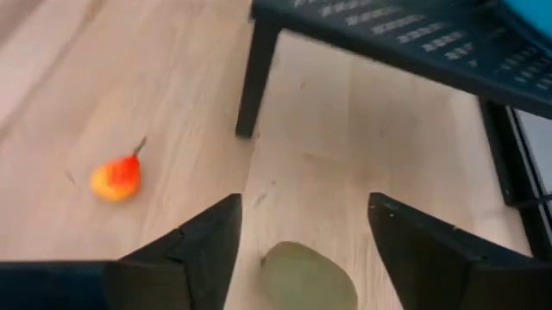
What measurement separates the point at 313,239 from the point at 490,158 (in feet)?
0.840

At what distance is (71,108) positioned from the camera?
0.232 metres

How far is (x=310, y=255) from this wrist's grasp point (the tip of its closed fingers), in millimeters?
90

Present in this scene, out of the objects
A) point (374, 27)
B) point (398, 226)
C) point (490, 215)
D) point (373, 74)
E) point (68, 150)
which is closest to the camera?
point (398, 226)

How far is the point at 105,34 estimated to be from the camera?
0.275m

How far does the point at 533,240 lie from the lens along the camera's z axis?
285mm

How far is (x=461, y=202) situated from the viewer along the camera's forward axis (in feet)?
0.951

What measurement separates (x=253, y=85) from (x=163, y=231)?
0.415 feet

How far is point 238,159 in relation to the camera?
0.249 m

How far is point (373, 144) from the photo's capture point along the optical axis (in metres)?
0.296

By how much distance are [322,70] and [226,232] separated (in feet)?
0.930

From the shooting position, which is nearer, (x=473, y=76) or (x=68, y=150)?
(x=473, y=76)

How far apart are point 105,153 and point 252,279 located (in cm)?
15.3

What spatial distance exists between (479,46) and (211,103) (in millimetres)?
214

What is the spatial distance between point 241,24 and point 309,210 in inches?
9.18

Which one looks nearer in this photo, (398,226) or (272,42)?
(398,226)

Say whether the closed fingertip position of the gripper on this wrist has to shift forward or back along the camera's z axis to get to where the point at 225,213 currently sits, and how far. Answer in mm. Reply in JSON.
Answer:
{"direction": "back", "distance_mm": 25}

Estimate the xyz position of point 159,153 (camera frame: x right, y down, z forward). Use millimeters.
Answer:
(-99, -2, 234)

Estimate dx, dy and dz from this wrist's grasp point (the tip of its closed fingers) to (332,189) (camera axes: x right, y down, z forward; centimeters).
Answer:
(4.1, 1.3, 14.9)

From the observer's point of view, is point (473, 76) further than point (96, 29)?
No

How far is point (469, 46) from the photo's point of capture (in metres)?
0.172

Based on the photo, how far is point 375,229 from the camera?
9.9cm

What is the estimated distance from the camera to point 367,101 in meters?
0.324

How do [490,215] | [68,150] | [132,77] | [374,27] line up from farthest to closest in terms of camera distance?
[490,215], [132,77], [68,150], [374,27]

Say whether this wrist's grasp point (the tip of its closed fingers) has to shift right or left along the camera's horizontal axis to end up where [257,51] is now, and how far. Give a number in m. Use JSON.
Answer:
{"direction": "left", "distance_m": 0.023}

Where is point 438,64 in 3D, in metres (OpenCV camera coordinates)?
(0.092, -0.052, 0.157)

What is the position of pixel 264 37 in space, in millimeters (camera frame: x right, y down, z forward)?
(-8, -69, 162)
